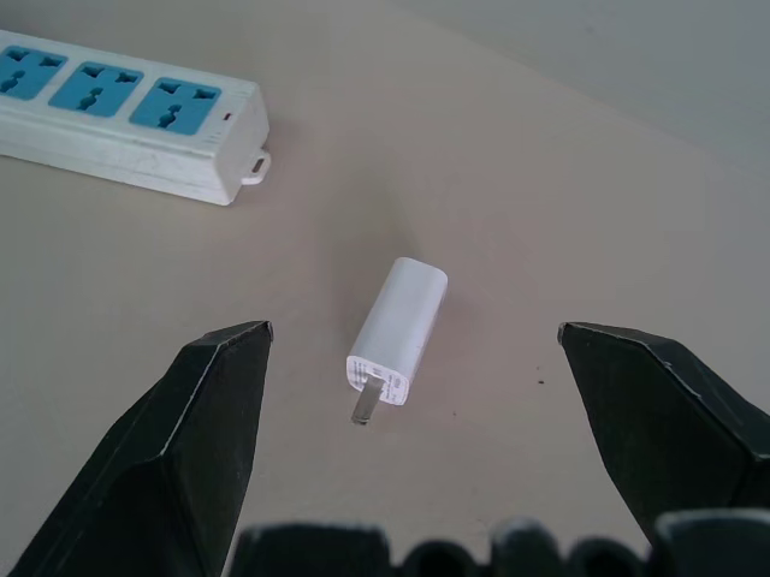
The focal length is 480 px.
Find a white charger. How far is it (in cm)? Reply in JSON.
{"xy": [386, 355], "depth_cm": 17.5}
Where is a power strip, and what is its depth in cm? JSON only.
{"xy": [124, 119], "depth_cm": 21.5}
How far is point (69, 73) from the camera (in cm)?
22.6
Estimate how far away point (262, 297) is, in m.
0.213
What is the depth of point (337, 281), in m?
0.218
